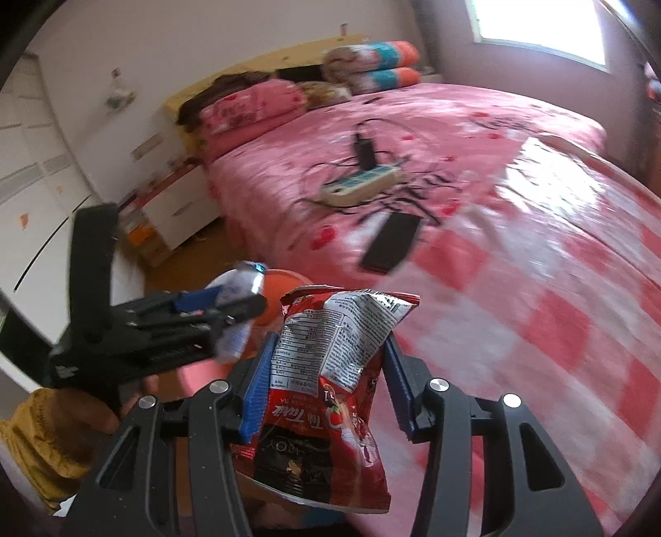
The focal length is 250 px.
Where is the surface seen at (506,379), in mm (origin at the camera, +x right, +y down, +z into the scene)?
(114, 69, 128)

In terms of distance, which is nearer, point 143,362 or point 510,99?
point 143,362

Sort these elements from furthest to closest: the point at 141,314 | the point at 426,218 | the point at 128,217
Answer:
1. the point at 128,217
2. the point at 426,218
3. the point at 141,314

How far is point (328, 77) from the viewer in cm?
158.2

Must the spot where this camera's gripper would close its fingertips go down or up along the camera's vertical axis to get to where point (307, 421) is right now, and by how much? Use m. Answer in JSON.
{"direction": "down", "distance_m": 0.023}

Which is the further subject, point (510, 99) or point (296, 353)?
point (510, 99)

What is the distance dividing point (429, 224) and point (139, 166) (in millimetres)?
2069

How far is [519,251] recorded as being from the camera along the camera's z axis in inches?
7.27

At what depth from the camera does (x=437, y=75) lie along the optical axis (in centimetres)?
185.1

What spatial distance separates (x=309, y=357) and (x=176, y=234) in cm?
180.6

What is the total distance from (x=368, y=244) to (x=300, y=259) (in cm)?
12.8

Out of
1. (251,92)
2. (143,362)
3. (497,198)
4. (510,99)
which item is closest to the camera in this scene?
(143,362)

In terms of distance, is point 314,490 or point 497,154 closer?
point 314,490

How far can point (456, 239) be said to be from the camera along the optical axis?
0.216 m

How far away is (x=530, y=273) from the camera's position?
168mm

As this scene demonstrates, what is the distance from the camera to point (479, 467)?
0.098 meters

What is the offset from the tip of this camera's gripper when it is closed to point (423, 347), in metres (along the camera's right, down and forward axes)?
(0.062, 0.014, 0.035)

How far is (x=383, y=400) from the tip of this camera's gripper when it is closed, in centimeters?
5.9

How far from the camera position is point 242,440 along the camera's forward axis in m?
0.061

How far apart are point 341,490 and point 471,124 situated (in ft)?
3.093

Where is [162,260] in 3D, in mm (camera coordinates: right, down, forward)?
(-1266, -97, 1589)

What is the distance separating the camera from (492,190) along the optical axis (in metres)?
0.244

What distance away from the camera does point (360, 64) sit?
4.294ft

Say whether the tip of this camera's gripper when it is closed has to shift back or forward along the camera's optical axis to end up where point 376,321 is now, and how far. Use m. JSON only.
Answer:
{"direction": "back", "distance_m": 0.020}

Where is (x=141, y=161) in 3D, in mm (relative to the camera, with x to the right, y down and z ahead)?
(-1462, -860, 1394)

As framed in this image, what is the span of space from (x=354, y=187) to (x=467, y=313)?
1.211 ft

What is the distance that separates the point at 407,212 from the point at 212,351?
1.267ft
